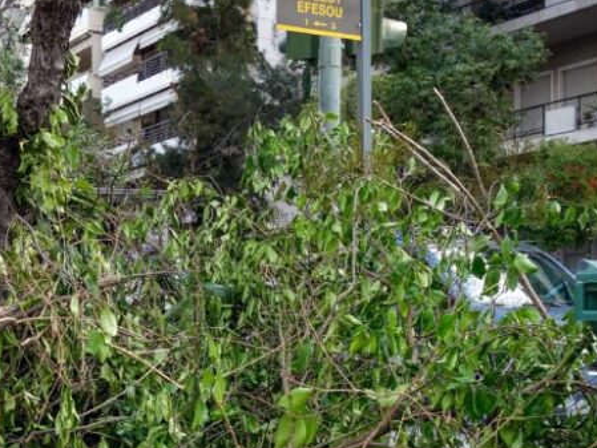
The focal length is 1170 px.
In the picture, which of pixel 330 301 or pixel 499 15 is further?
pixel 499 15

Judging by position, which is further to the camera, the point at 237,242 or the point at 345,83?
the point at 345,83

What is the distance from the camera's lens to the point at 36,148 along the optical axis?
5735 millimetres

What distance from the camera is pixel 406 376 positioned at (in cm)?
500

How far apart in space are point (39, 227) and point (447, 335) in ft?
7.31

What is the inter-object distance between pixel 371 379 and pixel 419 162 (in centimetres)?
118

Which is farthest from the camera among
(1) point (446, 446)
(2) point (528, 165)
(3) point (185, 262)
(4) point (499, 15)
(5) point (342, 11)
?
(4) point (499, 15)

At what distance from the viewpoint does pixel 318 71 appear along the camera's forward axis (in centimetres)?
864

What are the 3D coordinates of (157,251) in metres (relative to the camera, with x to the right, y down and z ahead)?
(-0.73, 0.14, 6.04)

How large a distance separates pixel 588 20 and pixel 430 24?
191 inches

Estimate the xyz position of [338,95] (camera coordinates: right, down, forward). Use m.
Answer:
(0.27, -0.91, 8.40)

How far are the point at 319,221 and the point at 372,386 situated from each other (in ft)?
2.99

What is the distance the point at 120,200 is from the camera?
6528mm

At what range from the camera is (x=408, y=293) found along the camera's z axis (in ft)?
16.5

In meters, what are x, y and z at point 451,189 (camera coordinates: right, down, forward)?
(0.71, -0.16, 5.64)

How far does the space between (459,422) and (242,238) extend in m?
1.84

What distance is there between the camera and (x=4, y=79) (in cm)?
1066

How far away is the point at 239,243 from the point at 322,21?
96.3 inches

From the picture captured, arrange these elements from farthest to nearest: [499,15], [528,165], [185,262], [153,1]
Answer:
[153,1]
[499,15]
[528,165]
[185,262]

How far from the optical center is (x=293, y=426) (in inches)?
156

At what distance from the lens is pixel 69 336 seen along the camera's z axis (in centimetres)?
508

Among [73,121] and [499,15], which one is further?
[499,15]

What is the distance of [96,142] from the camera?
740 centimetres
